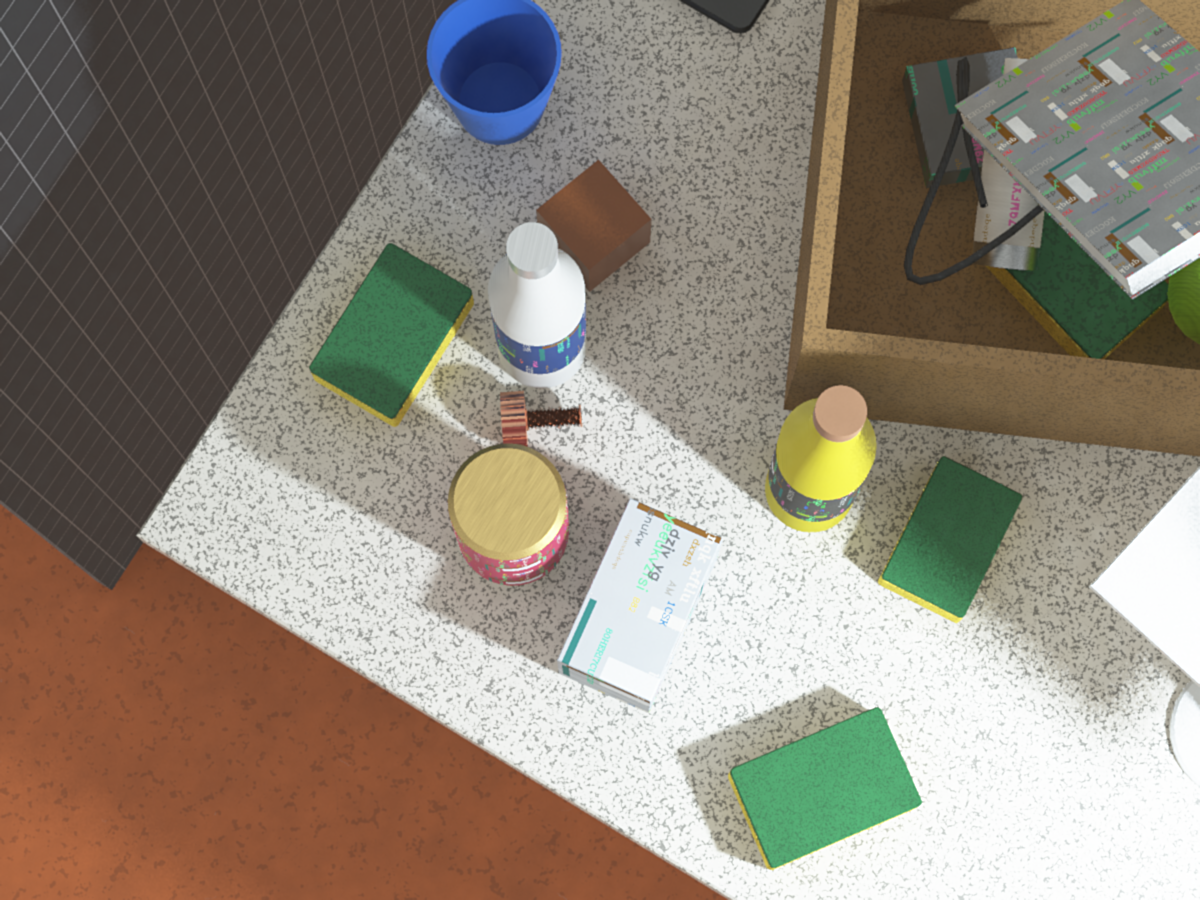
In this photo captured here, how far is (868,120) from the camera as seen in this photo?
5.727ft

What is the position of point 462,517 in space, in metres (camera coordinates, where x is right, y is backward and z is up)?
(-0.085, -1.580, -0.042)

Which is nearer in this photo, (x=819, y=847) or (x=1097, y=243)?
(x=1097, y=243)

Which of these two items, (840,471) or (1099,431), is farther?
(1099,431)

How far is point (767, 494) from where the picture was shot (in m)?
1.681

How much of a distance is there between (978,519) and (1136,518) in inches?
4.47

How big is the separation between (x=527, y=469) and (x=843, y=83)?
1.012ft

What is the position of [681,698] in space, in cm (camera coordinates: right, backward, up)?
(5.3, -166.7, -16.2)

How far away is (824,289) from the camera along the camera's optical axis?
154.8 cm

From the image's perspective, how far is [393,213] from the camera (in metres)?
1.736

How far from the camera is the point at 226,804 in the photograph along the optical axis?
2.584 meters

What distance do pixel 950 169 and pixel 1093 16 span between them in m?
0.146

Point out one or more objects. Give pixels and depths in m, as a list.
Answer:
- can [509, 514]: 1.581 m

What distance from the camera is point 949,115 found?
1716 millimetres

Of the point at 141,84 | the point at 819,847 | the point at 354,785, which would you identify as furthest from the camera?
the point at 354,785

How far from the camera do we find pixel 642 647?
1600 millimetres

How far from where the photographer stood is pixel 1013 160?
5.170 feet

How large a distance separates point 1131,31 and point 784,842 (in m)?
0.557
